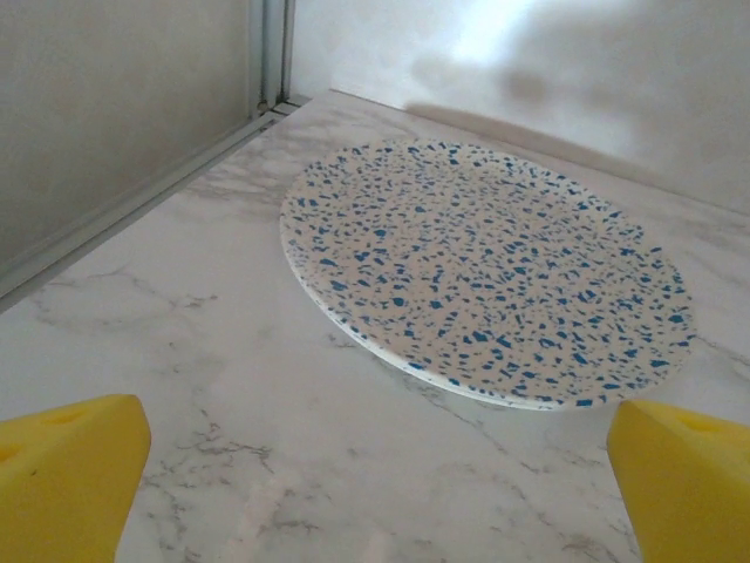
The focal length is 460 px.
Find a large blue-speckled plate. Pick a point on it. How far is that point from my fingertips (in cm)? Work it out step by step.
Where the fingertips would meet: pixel (378, 422), depth ≈ 9.5 cm
Large blue-speckled plate: pixel (486, 270), depth ≈ 27.3 cm
Forward = object depth − fingertip depth = 27.3 − 9.5 = 17.8 cm
Right of the fingertips ≈ 6.7 cm
Down from the fingertips ≈ -3.5 cm
Distance = √(forward² + right² + down²) = √(17.8² + 6.7² + (-3.5)²) = 19.3 cm
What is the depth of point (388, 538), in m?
0.165
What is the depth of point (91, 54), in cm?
29.8
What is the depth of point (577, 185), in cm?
36.3
